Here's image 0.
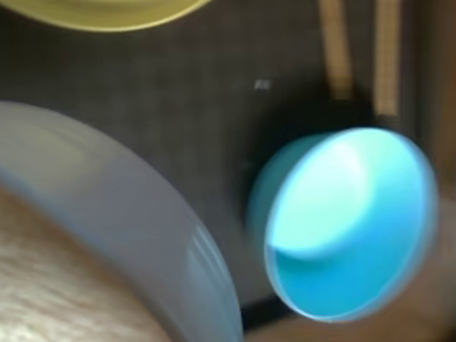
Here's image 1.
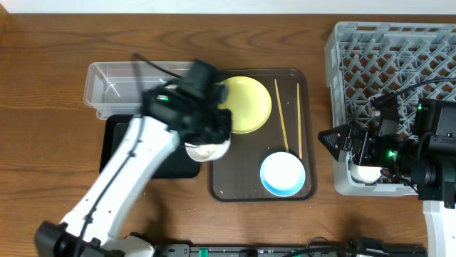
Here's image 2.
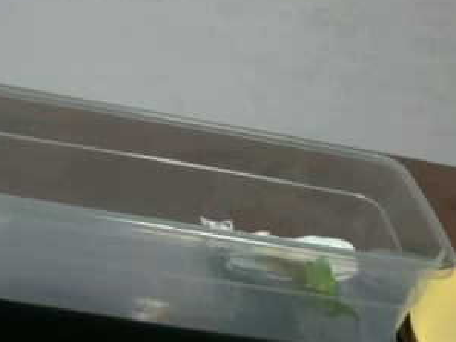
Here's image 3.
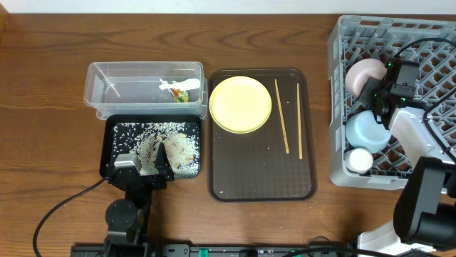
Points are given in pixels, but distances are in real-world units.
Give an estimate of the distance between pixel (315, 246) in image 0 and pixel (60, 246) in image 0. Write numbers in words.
two hundred fifty millimetres
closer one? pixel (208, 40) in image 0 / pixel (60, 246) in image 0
pixel (60, 246) in image 0
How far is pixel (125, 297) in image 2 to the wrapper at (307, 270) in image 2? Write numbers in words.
ninety-seven millimetres
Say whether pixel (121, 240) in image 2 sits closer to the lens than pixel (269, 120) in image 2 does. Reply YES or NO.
YES
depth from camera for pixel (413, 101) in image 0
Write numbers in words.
three hundred fifty-three millimetres
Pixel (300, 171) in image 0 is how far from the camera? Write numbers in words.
two hundred sixty-six millimetres
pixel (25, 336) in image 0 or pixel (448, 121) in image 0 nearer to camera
pixel (25, 336) in image 0
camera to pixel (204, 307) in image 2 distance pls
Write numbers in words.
two hundred sixty-three millimetres
